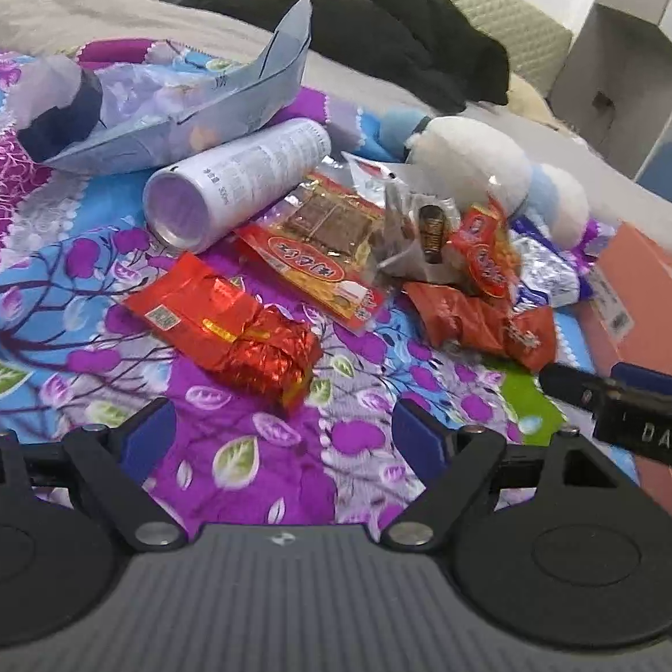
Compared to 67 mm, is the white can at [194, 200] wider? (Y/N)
N
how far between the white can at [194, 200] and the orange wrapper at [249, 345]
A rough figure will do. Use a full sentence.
In the real scene, the white can at [194, 200] and the orange wrapper at [249, 345] are separated by 10 cm, point to point.
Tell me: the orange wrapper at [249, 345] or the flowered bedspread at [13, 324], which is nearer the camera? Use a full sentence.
Checking the orange wrapper at [249, 345] against the flowered bedspread at [13, 324], the one with less depth is the flowered bedspread.
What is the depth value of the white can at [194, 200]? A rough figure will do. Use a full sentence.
The estimated depth of the white can at [194, 200] from the camera is 25 cm.
